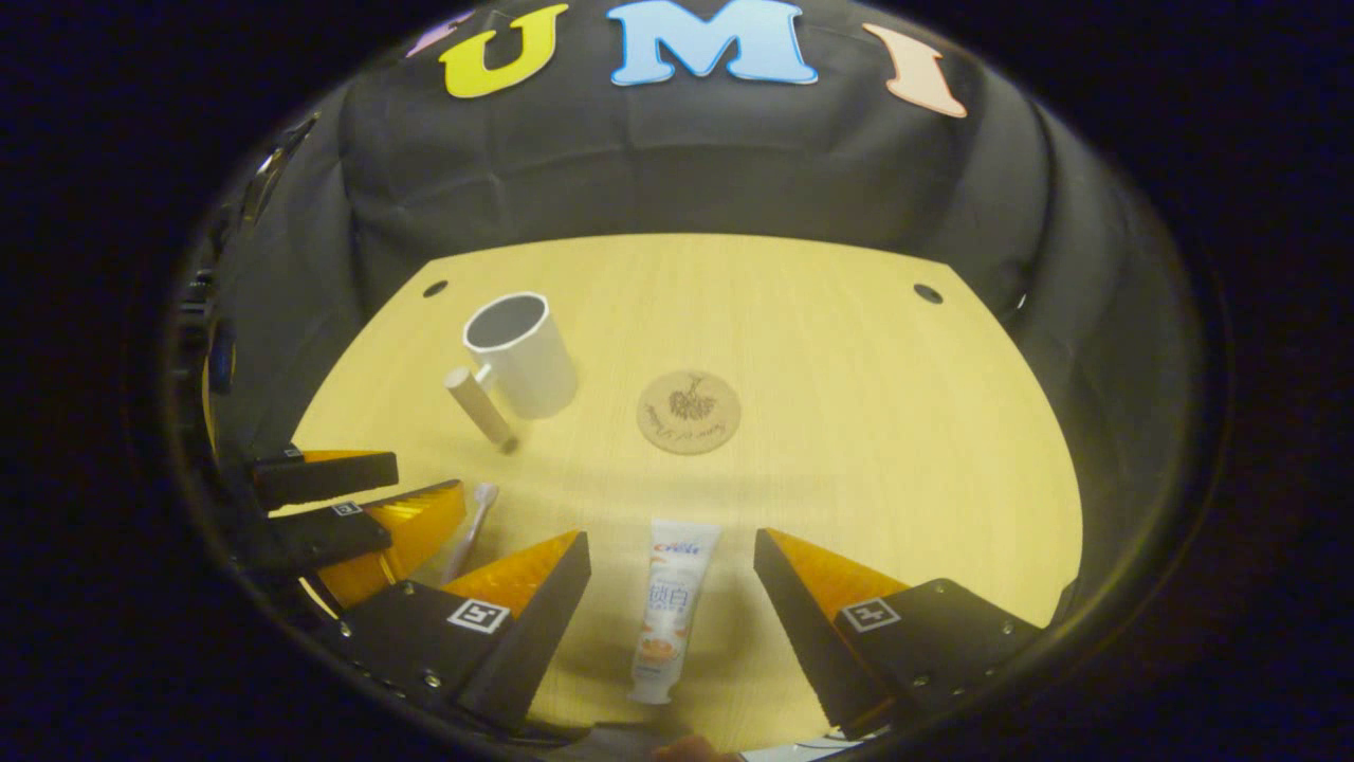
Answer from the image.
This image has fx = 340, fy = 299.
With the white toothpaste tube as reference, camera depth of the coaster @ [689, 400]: farther.
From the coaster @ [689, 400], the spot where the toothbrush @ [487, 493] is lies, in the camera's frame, 15 centimeters left, 8 centimeters down and 7 centimeters back.
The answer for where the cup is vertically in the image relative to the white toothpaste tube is up.
